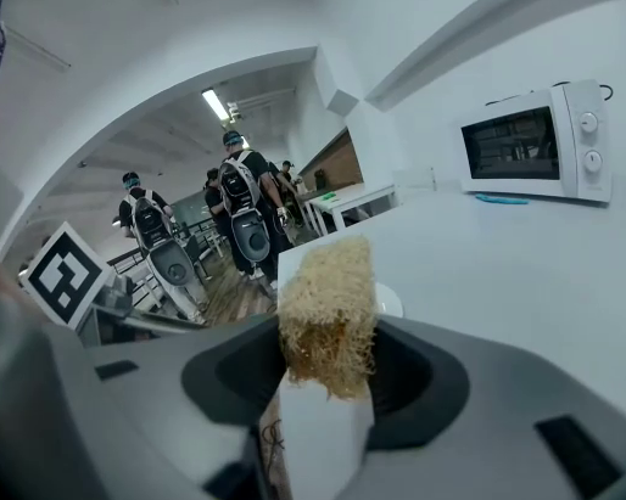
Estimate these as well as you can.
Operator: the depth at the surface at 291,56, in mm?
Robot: 1110mm.
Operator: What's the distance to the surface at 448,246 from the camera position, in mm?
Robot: 293mm.
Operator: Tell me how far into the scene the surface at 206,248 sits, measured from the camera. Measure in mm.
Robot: 4720mm.
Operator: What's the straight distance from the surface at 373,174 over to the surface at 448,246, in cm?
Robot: 145.6cm.
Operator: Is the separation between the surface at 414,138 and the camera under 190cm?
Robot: Yes.
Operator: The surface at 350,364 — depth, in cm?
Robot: 9.1cm.
